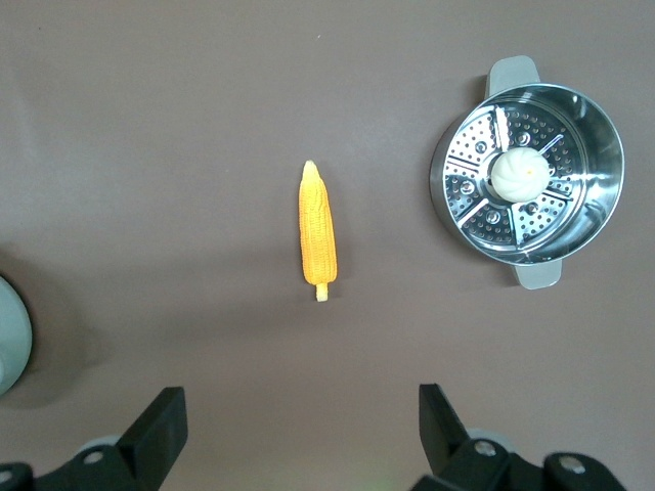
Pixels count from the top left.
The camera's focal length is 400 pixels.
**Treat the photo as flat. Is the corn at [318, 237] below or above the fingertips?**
Above

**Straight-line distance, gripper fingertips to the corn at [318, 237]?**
About 41.3 centimeters

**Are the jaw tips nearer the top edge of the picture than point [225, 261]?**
No

